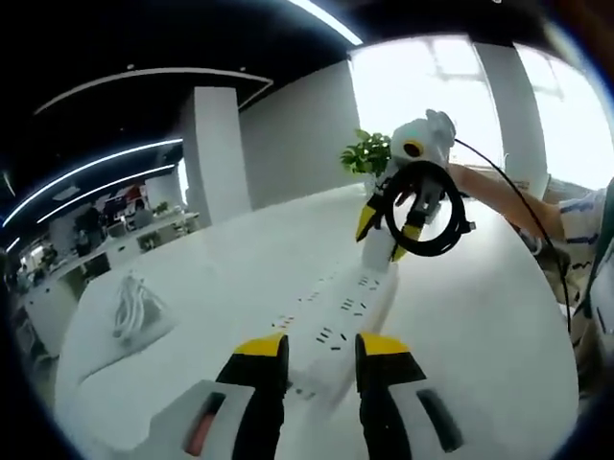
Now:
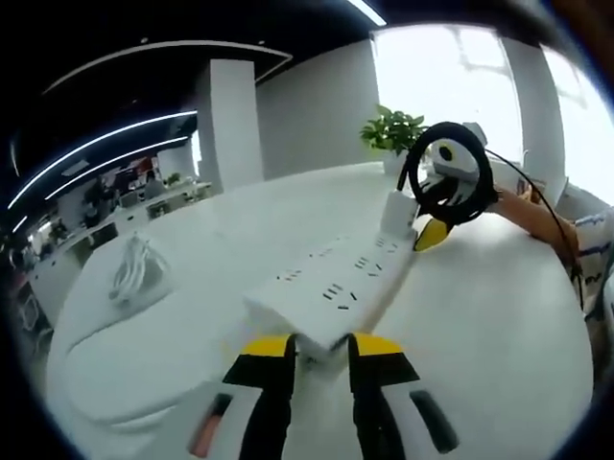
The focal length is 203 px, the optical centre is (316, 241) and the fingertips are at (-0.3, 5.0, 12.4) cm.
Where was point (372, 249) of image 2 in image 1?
[356, 289]
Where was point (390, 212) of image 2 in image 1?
[371, 247]
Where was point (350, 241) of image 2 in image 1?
[335, 282]
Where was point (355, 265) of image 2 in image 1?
[341, 307]
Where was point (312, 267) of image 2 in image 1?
[302, 312]
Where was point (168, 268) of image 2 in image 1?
[165, 308]
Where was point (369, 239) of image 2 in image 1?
[353, 277]
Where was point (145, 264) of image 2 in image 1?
[143, 304]
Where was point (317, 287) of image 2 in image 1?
[309, 331]
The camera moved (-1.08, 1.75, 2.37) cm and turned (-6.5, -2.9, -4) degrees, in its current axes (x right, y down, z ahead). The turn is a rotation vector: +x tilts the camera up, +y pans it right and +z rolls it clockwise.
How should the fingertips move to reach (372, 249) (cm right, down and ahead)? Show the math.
Same point in image 1: (356, 289)
Lens distortion: too large to triangulate
Depth by eye ≈ 19.2 cm
Right of the camera = (x - centre x) * depth / focal length = (372 - 316) * 19.2 / 203 = 5.3 cm
Down from the camera = (y - centre y) * depth / focal length = (249 - 241) * 19.2 / 203 = 0.8 cm
From the fingertips = (right, down, depth) - fingertips = (5.3, 0.8, 19.2) - (-0.3, 5.0, 12.4) = (5.6, -4.2, 6.8) cm
Between the fingers? no
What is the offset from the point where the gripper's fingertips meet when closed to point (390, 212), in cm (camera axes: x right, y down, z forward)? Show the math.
Same point in image 1: (371, 247)
Lens distortion: too large to triangulate
Depth by eye ≈ 23.1 cm
Right of the camera ≈ 8.9 cm
Down from the camera ≈ -3.5 cm
From the fingertips = (right, down, depth) - fingertips = (8.9, -3.5, 23.1) - (-0.3, 5.0, 12.4) = (9.2, -8.5, 10.7) cm
Between the fingers? no
